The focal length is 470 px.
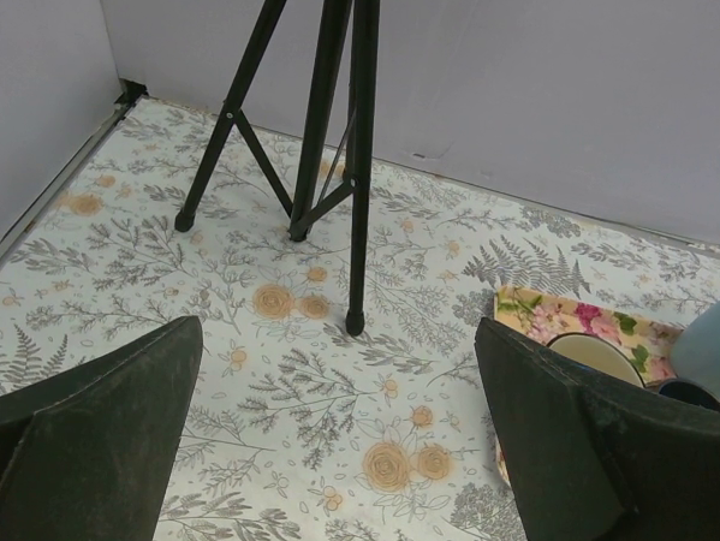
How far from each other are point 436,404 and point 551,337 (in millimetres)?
155

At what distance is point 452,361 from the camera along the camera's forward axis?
0.457 m

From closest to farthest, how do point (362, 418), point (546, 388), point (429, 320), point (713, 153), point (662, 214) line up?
point (546, 388) < point (362, 418) < point (429, 320) < point (713, 153) < point (662, 214)

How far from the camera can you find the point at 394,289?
1.623 feet

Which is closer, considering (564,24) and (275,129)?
(564,24)

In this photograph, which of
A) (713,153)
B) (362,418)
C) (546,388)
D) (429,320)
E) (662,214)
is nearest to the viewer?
(546,388)

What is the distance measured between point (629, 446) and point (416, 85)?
1.768ft

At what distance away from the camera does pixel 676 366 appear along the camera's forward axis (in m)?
0.495

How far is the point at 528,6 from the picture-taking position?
475mm

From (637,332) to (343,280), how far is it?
0.329 m

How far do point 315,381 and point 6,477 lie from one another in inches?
14.23

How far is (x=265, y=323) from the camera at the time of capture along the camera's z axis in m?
0.439

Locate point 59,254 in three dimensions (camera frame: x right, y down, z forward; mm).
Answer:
(-287, -16, 437)

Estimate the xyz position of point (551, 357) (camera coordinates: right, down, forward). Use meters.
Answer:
(0.044, 0.020, 0.108)

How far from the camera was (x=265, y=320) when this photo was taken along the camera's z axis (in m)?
0.441

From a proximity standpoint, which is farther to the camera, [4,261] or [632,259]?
[632,259]

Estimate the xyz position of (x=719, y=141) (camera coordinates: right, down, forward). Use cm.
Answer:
(41.4, -14.9, 55.2)

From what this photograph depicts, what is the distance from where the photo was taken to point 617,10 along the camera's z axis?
46.5 centimetres

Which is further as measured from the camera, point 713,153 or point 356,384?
point 713,153

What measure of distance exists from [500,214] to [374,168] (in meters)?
0.169

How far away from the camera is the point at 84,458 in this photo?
0.264ft

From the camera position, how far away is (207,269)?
1.512ft

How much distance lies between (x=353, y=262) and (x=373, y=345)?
0.310ft
